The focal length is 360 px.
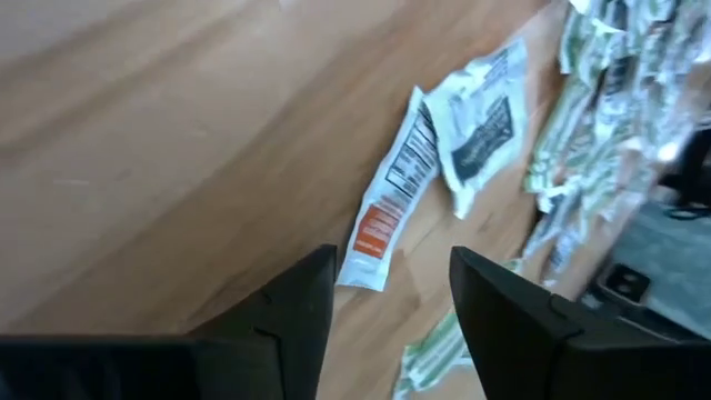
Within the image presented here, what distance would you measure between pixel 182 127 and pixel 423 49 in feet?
0.180

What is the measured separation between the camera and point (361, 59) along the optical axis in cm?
7.1

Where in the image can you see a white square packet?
[480,122]

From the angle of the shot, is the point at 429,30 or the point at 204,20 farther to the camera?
the point at 429,30

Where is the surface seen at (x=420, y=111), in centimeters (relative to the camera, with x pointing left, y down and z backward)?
(-1.5, -2.2, -8.7)

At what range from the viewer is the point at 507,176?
14.6 centimetres

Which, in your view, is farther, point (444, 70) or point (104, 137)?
point (444, 70)

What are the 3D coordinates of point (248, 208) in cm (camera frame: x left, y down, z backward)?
(2.1, 0.1, -6.7)

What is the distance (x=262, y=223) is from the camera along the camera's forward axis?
7.1 centimetres

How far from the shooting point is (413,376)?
15.5 centimetres

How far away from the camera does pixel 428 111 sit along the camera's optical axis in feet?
0.289

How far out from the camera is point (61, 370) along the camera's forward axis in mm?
34

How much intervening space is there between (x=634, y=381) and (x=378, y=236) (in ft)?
0.204

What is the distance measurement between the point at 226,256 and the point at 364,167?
3.6 cm

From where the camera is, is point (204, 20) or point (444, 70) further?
point (444, 70)

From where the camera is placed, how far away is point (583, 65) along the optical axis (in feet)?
0.506

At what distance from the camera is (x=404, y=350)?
0.455ft

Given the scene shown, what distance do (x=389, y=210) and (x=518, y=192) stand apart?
0.095m
